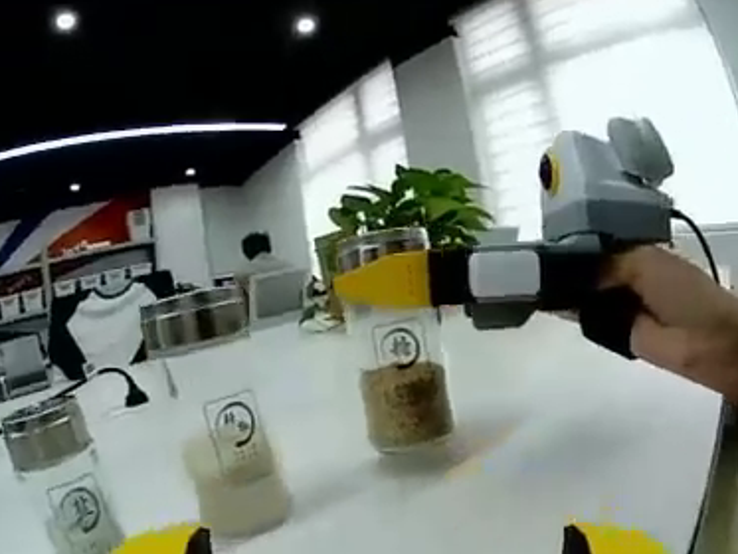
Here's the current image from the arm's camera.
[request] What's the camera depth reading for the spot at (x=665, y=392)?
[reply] about 253 mm
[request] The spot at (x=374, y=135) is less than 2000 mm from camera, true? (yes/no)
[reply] no
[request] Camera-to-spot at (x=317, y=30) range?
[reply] about 3060 mm
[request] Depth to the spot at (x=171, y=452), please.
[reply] about 307 mm
